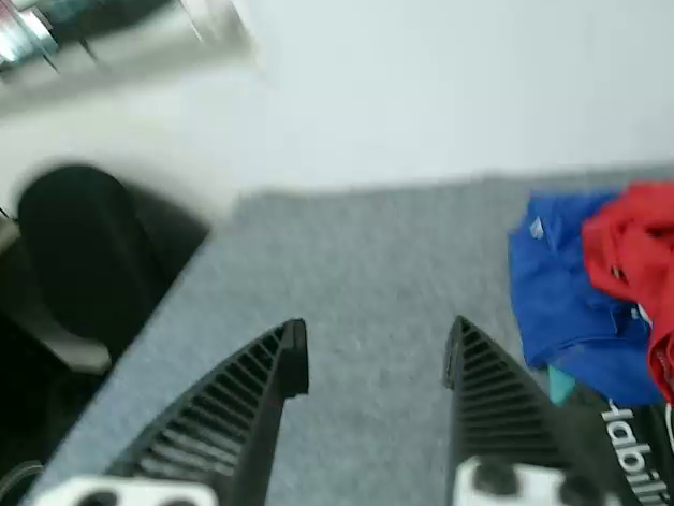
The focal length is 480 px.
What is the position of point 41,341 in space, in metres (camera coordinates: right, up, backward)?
(-0.641, -0.191, -1.050)

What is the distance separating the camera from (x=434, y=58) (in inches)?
20.45

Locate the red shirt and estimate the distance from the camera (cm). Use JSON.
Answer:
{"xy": [635, 247], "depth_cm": 34.2}

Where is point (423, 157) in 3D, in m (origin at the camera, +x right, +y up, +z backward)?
(0.108, 0.120, -0.610)

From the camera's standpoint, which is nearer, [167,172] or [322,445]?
[322,445]

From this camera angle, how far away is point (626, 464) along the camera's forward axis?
29.4 cm

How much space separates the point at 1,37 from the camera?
662 mm

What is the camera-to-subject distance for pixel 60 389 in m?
0.973

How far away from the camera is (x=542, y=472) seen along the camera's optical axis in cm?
7.7

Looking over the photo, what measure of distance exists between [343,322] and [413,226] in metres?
0.156

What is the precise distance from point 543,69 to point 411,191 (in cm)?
20.8

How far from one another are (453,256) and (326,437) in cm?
23.2

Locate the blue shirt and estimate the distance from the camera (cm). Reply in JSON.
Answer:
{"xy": [566, 301], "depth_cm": 40.3}

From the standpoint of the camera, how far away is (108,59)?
0.644 m

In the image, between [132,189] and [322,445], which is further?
[132,189]

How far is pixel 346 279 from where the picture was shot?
0.553m

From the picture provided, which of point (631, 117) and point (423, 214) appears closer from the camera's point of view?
point (631, 117)

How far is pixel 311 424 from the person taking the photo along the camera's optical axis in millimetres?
428

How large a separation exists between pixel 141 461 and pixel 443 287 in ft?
1.433
